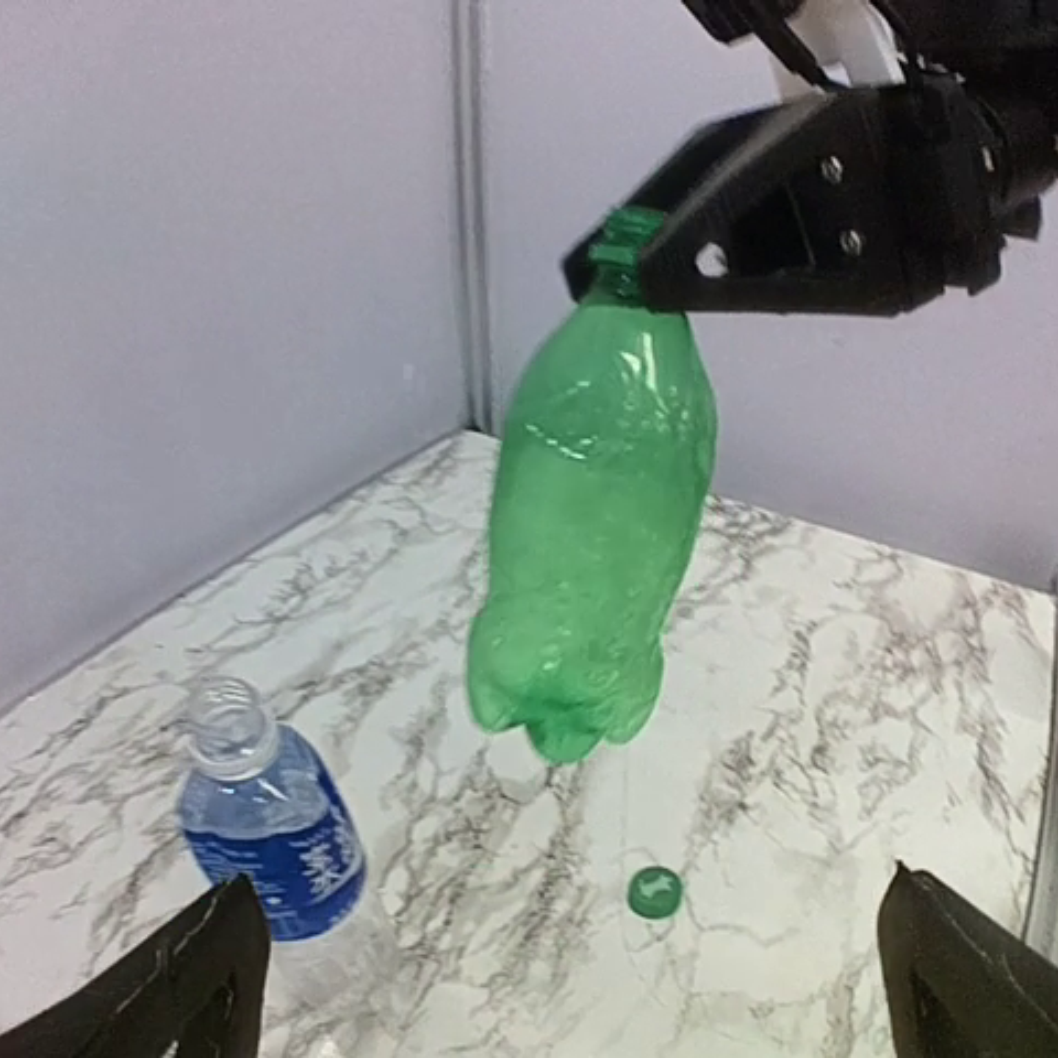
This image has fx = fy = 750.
### Would the green bottle at pixel (609, 428) turn out too wide for fingers spreading to 2 cm? Write 1 for yes and 0 for no.
1

### Suppose the green bottle at pixel (609, 428) doesn't move. Would the green cap at pixel (653, 893) have to travel farther from the camera or closer to the camera to reach it?
Closer.

### Please state whether the green cap at pixel (653, 893) is down or up from the green bottle at pixel (609, 428) in the image frame.
Down.

